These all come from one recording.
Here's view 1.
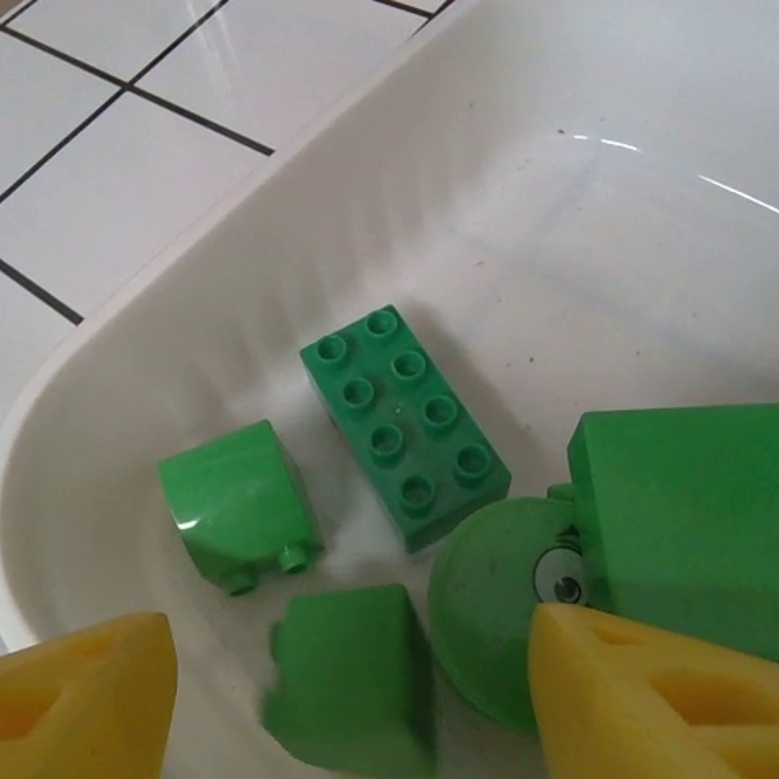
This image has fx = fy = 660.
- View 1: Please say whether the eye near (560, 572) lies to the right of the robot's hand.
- Yes
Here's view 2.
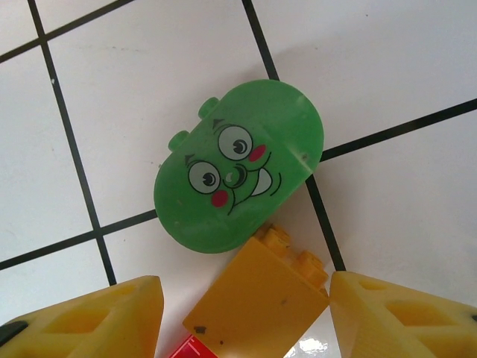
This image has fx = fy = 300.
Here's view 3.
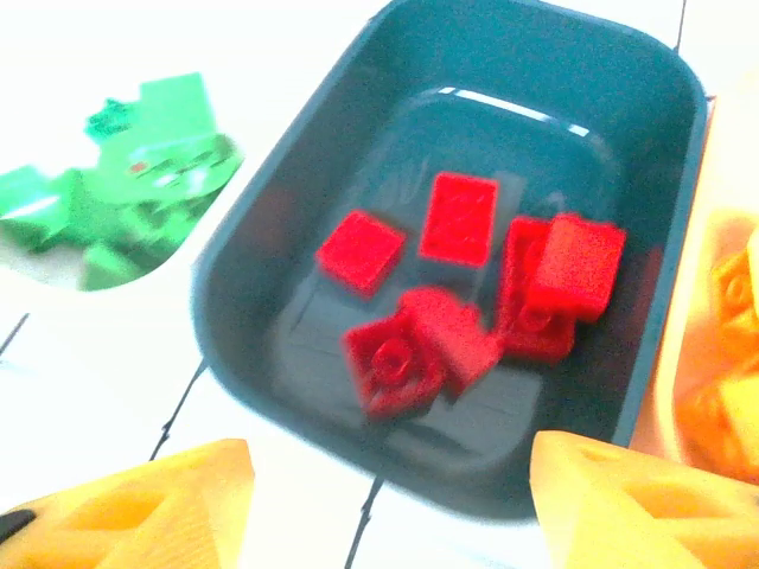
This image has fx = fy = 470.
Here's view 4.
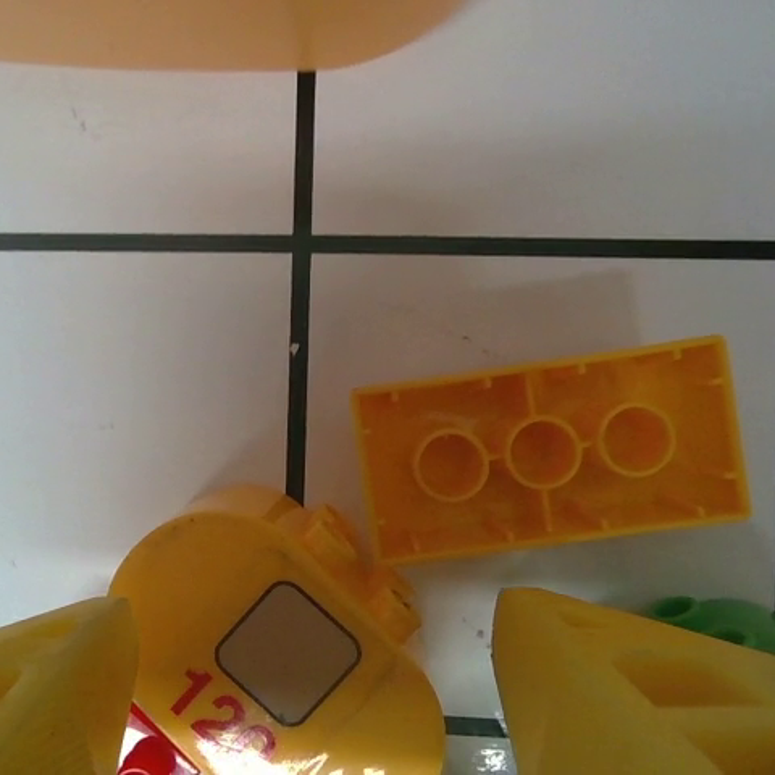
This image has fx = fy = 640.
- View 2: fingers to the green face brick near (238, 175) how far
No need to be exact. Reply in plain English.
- The distance from the fingertips to the green face brick near (238, 175) is 37 mm.
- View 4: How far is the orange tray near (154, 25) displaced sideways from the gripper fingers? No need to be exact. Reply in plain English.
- For the fingers to line up with the orange tray near (154, 25), the hand should shift 27 mm to the left.
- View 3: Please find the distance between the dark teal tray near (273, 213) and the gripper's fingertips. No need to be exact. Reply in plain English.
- The separation between the fingertips and the dark teal tray near (273, 213) measures 140 mm.
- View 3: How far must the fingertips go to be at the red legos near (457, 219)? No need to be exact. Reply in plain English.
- From the fingertips, the distance to the red legos near (457, 219) comes to 159 mm.
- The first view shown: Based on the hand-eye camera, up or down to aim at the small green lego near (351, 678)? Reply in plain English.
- The gripper, to aim squarely at the small green lego near (351, 678), must move in the image down.
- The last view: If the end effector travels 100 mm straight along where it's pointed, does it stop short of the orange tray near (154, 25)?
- No
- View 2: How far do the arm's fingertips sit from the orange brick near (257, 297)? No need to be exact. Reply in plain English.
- The orange brick near (257, 297) sits 5 mm from the gripper's fingertips.
